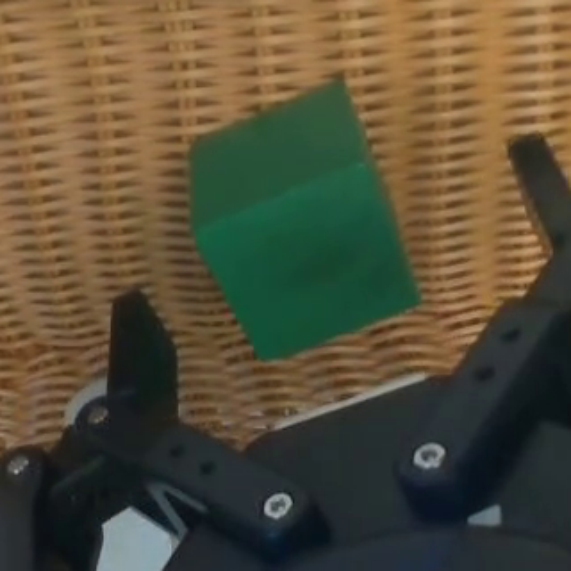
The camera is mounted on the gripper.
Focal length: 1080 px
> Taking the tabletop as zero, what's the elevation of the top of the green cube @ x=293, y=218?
Measured up from the tabletop, the highest point of the green cube @ x=293, y=218 is at 6 centimeters.
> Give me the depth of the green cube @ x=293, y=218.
The distance between the camera and the green cube @ x=293, y=218 comes out to 29 centimeters.
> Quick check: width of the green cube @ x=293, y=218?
Measured across, the green cube @ x=293, y=218 comes to 5 centimeters.
